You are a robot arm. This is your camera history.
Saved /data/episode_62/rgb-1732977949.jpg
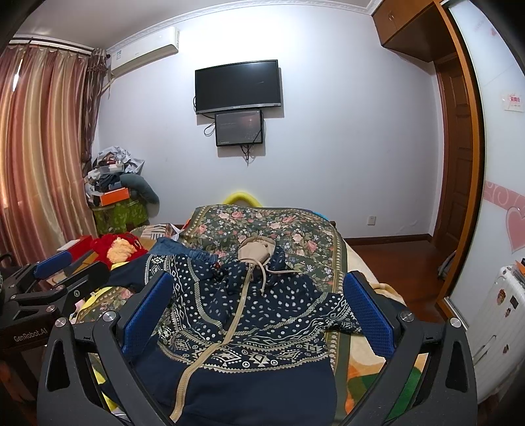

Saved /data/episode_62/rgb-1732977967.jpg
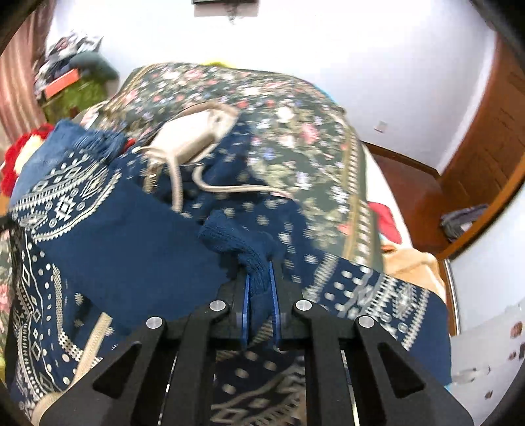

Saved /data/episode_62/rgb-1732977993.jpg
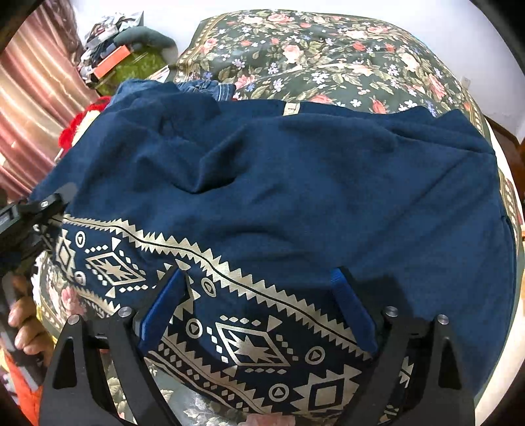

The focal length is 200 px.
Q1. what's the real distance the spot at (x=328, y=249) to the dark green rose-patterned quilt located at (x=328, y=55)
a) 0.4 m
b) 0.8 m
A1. a)

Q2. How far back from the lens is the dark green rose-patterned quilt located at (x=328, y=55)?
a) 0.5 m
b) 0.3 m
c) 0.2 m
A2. b)

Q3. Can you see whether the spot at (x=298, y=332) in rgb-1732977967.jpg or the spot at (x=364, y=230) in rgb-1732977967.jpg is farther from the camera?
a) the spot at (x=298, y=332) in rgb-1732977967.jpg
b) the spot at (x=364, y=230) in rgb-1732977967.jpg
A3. b)

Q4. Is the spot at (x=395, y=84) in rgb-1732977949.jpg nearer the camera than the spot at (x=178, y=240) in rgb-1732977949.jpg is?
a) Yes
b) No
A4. b)

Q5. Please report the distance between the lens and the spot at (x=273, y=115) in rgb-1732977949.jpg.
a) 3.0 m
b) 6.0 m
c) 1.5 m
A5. c)

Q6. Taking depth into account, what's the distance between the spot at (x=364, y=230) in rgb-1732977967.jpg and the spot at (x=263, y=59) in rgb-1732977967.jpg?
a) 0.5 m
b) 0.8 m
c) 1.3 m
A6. c)

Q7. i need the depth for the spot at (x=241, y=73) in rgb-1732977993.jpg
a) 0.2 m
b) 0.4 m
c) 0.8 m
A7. b)

